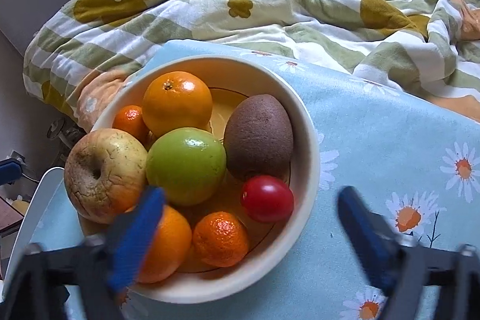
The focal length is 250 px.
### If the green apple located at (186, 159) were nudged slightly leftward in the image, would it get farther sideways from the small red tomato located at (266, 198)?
yes

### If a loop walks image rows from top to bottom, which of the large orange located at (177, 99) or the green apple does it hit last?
the green apple

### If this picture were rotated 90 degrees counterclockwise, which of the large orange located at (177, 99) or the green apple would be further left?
the large orange

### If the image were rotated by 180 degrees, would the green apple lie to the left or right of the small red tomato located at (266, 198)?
right

